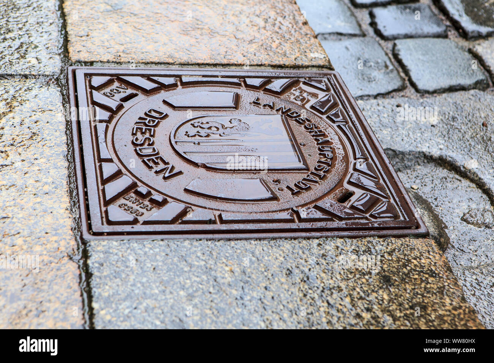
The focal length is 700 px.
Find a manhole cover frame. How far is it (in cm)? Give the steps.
Pixel: (230, 229)
Endpoints: (75, 150), (406, 192)
Span in the image = sqrt((406 - 75)^2 + (192 - 150)^2) = 334 px
Real span: about 39.6 cm
Depth = focal length * real span / span in the image = 700 * 39.6 / 334 = 83.0 cm
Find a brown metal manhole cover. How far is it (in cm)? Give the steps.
Pixel: (229, 156)
Endpoints: (73, 136), (397, 178)
Span in the image = sqrt((397 - 73)^2 + (178 - 136)^2) = 327 px
Real span: about 40.7 cm
Depth = focal length * real span / span in the image = 700 * 40.7 / 327 = 87.1 cm
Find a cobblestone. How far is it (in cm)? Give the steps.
Pixel: (439, 65)
Endpoints: (393, 50), (488, 81)
Span in the image = sqrt((488 - 393)^2 + (81 - 50)^2) = 100 px
Real span: about 17.1 cm
Depth = focal length * real span / span in the image = 700 * 17.1 / 100 = 119.7 cm
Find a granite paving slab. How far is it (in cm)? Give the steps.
Pixel: (274, 285)
Endpoints: (91, 282), (461, 291)
Span in the image = sqrt((461 - 91)^2 + (291 - 282)^2) = 370 px
Real span: about 39.8 cm
Depth = focal length * real span / span in the image = 700 * 39.8 / 370 = 75.3 cm
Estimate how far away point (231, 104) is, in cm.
95.3
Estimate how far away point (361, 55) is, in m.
1.201
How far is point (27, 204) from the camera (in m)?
0.787
